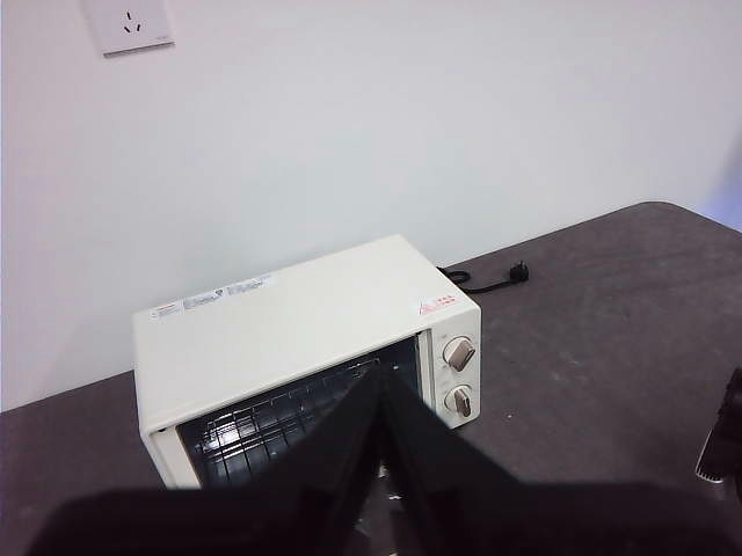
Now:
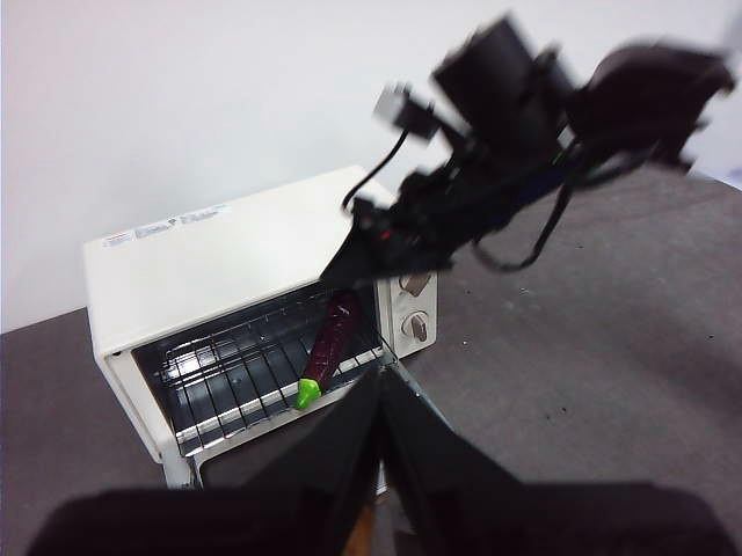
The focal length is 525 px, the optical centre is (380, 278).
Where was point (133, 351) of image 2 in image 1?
[178, 427]
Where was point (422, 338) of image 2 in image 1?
[466, 413]
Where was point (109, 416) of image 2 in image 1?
[148, 487]
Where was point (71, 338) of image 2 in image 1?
[115, 404]
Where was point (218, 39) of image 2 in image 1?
[267, 118]
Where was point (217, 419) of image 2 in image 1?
hidden
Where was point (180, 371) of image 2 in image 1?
[220, 441]
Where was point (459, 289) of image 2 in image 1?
[501, 358]
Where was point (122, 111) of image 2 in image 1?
[175, 186]
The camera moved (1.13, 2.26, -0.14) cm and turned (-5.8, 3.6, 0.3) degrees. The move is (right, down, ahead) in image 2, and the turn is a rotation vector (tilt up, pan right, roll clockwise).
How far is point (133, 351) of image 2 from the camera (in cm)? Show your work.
In image 1: (178, 427)
Lens distortion: small
With the camera's turn undone = (178, 427) rotated by (5.8, -3.6, -0.3) degrees = (145, 375)
Shift in y = 375 − 351 = 24 px
Pixels from centre = 375 − 278 = 97 px
Depth = (focal length × move down − pixels from centre × move ahead) ÷ shift = (525 × 2.26 − 97 × (-0.14)) ÷ 24 = (1186.5 − (-13.58)) ÷ 24 = 1200.08 ÷ 24 = 50.0 cm
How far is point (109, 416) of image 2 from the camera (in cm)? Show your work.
In image 1: (148, 487)
Lens distortion: small
With the camera's turn undone = (148, 487) rotated by (5.8, -3.6, -0.3) degrees = (117, 434)
Shift in y = 434 − 416 = 18 px
Pixels from centre = 434 − 278 = 156 px
Depth = (focal length × move down − pixels from centre × move ahead) ÷ shift = (525 × 2.26 − 156 × (-0.14)) ÷ 18 = (1186.5 − (-21.84)) ÷ 18 = 1208.34 ÷ 18 = 67.1 cm
